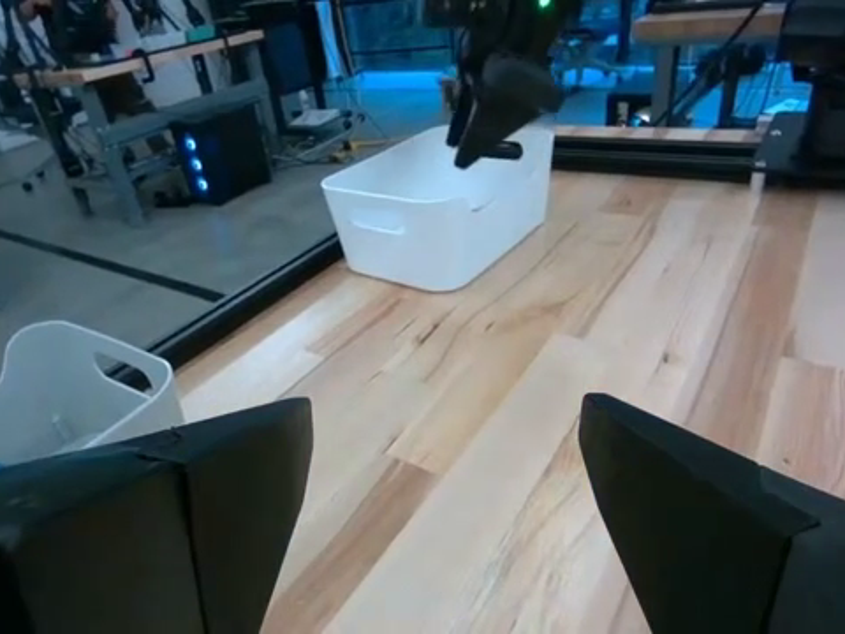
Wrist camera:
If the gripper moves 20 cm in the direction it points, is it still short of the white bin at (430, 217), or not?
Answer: Yes.
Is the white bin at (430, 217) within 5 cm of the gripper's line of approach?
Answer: Yes.
